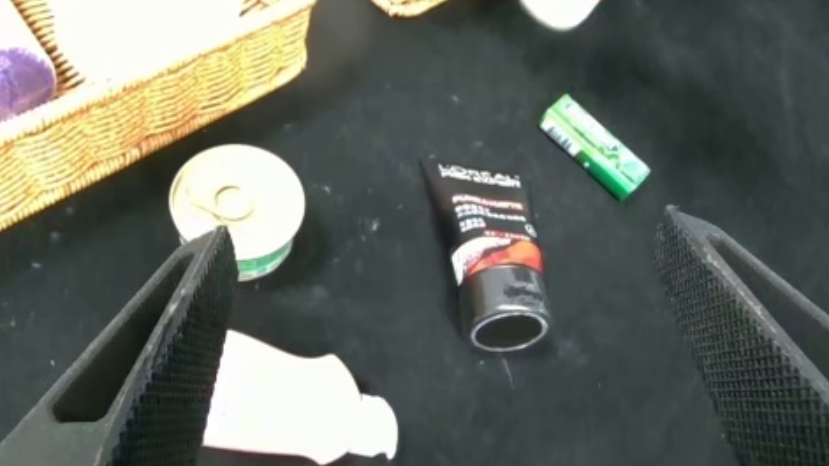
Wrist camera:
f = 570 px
To tow the can at [236, 187] closer to the centre of the photo, which side of it should the rope be tied to, right or left?
(A) left
(B) right
Answer: B
If this photo were flipped upside down, would the can at [236, 187] appear below the bottle at [291, 408]?
(A) no
(B) yes
Answer: B
Which way in the image should the tube at [483, 206] be dragged so it ends up nearer the bottle at [291, 408], right or left?
(A) left
(B) right
Answer: A
After a left-right mirror of this image, would the can at [236, 187] sit in the left or right half?
(A) left
(B) right
Answer: B
Which of the two gets the larger horizontal pixel coordinate, the tube at [483, 206] or the bottle at [291, 408]?
(A) the tube
(B) the bottle
Answer: A
